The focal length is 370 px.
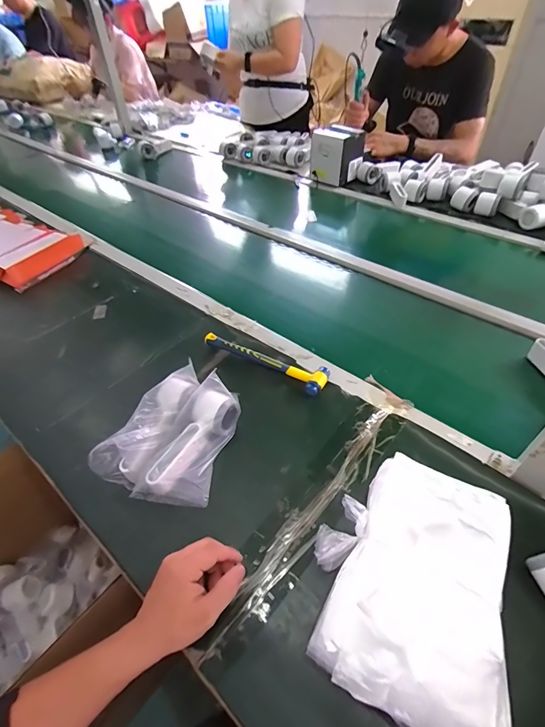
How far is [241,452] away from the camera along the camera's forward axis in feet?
1.810

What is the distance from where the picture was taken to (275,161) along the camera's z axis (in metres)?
1.357

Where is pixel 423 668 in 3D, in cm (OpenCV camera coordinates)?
(13.6, 27.4, 32.9)

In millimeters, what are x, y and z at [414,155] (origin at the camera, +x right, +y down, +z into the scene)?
(501, -735, 1290)

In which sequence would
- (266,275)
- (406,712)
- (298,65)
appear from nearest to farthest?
1. (406,712)
2. (298,65)
3. (266,275)

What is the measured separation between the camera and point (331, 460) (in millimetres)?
529

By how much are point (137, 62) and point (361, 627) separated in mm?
2703

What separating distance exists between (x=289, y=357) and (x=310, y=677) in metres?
0.450

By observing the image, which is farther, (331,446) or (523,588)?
(331,446)

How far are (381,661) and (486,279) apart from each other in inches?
86.35

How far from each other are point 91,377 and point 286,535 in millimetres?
523

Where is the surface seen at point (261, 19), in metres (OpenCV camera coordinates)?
(-0.041, -1.333, 1.416)

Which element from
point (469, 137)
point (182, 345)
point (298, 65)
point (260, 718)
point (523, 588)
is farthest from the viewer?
point (298, 65)

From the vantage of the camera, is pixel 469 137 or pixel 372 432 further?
pixel 469 137

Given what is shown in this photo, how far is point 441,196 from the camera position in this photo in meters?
1.083

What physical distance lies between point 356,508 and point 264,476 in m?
0.151

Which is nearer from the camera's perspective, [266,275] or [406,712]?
[406,712]

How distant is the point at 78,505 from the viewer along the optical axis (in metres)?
0.549

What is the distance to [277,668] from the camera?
379 mm

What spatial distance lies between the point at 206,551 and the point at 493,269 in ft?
7.091

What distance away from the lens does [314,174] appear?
3.994 ft

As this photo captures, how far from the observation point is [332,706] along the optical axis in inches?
14.62

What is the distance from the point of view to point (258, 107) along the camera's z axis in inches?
62.94
